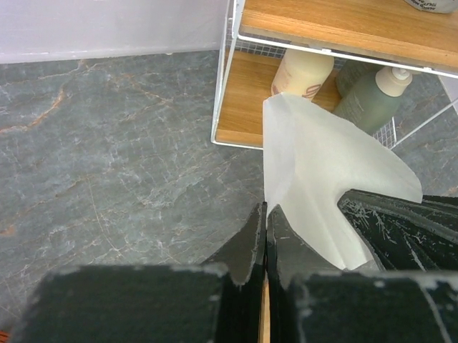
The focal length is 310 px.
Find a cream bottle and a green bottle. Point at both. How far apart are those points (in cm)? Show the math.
Cream bottle: at (303, 71), depth ≈ 46.3 cm
Green bottle: at (378, 96), depth ≈ 45.4 cm
Offset in the image plane ≈ 11.7 cm
Depth offset = 46.3 − 45.4 = 0.9 cm
Total distance = √(offset in the image plane² + depth offset²) = √(11.7² + 0.9²) = 11.7 cm
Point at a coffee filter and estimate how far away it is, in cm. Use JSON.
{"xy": [320, 168], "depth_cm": 15.4}
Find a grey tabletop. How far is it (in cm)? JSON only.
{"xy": [91, 143], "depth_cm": 46.8}
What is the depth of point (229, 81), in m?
0.553
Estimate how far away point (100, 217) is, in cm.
43.6
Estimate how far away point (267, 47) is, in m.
0.584
